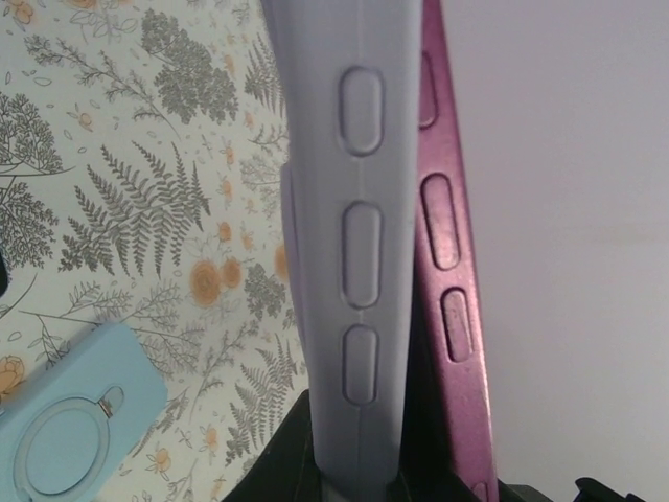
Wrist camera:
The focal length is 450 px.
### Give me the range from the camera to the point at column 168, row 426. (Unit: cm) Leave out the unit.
34.2

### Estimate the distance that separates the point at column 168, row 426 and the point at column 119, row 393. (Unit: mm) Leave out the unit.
69

